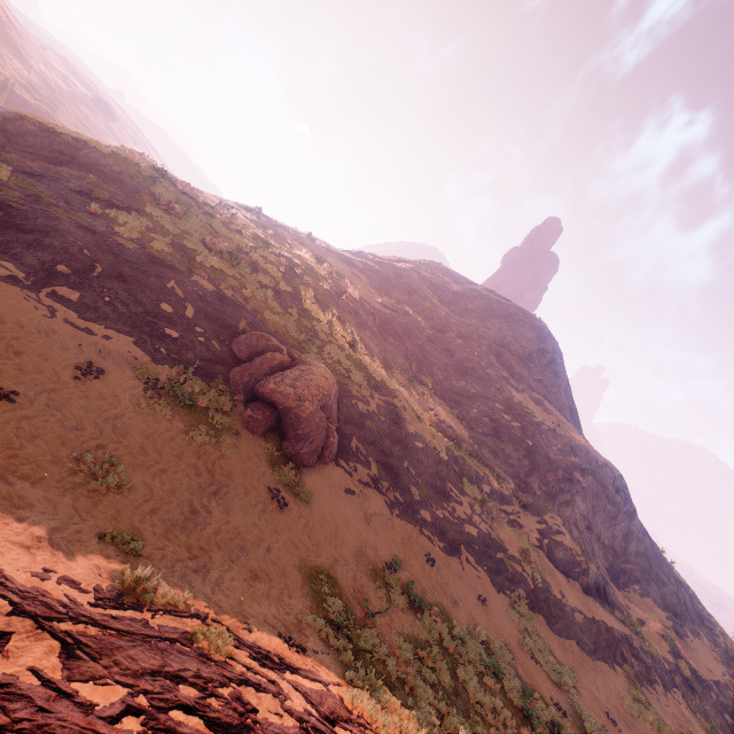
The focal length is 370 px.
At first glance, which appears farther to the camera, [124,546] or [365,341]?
[365,341]

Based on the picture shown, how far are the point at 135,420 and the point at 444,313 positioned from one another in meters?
34.0

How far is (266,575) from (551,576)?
16.9 metres

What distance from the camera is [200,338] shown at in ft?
44.0

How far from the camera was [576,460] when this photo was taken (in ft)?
94.3

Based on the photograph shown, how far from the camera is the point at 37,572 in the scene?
4.49m

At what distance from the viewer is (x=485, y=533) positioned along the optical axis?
58.3 ft

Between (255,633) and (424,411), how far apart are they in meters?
19.0

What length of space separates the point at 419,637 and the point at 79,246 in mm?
16226

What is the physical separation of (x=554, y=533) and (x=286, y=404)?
18.8 meters

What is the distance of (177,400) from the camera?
11.1 metres

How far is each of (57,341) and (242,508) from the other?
6777 millimetres

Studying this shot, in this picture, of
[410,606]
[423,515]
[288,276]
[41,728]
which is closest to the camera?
[41,728]

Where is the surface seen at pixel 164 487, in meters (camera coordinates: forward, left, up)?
(8.24, 4.55, -2.72)

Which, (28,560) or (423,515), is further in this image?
(423,515)

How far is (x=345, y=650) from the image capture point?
24.1 feet

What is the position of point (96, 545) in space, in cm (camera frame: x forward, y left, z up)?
(574, 422, -279)

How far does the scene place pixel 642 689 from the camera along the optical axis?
56.4ft

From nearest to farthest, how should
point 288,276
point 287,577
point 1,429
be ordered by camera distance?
point 1,429
point 287,577
point 288,276

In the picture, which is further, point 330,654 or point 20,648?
point 330,654

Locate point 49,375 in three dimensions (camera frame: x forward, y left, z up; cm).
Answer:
(884, 763, -21)

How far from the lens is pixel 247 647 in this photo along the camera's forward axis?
17.6 ft

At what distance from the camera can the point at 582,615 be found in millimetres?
17766
